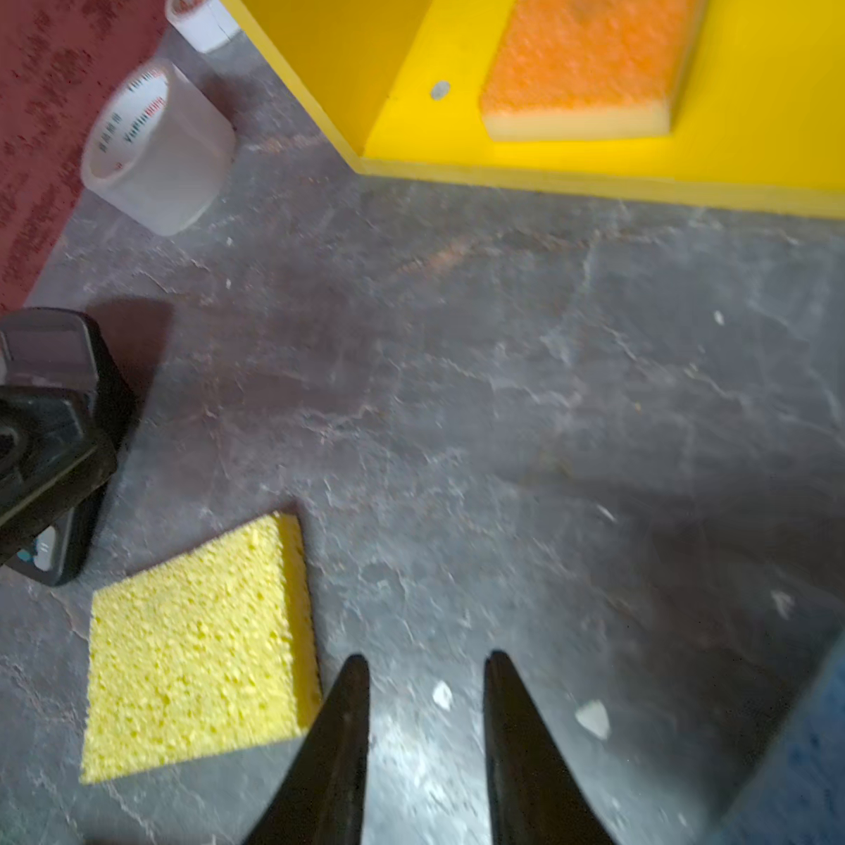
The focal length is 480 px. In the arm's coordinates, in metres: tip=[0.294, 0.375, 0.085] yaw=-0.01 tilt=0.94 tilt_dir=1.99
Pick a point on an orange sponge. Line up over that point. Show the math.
Orange sponge: pixel (589, 65)
Spot straight below the gripper: (521, 651)
Error right in the picture ≈ 0.049 m
Error up in the picture ≈ 0.178 m
Picture right, in the arm's axes = (cos(yaw), sin(yaw)) = (cos(-0.01), sin(-0.01)) = (1.000, -0.010)
Picture up, in the arm's axes = (-sin(yaw), cos(yaw)) = (0.010, 1.000)
Move = error right * picture right + error up * picture up = 0.049 * (1.000, -0.010) + 0.178 * (0.010, 1.000) = (0.051, 0.178) m
New position = tip + move = (0.294, 0.375) + (0.051, 0.178) = (0.345, 0.553) m
Distance to move = sqrt(0.051^2 + 0.178^2) = 0.185 m
Lined up already (within 0.02 m)? 0.185 >= 0.02, so no
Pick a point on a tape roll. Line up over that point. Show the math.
Tape roll: pixel (161, 139)
Spot straight below the gripper: (521, 651)
Error right in the picture ≈ -0.182 m
Error up in the picture ≈ 0.254 m
Picture right, in the arm's axes = (cos(yaw), sin(yaw)) = (cos(-0.01), sin(-0.01)) = (1.000, -0.010)
Picture up, in the arm's axes = (-sin(yaw), cos(yaw)) = (0.010, 1.000)
Move = error right * picture right + error up * picture up = -0.182 * (1.000, -0.010) + 0.254 * (0.010, 1.000) = (-0.179, 0.256) m
New position = tip + move = (0.294, 0.375) + (-0.179, 0.256) = (0.115, 0.631) m
Distance to move = sqrt((-0.179)^2 + 0.256^2) = 0.312 m
Lined up already (within 0.02 m)? 0.312 >= 0.02, so no
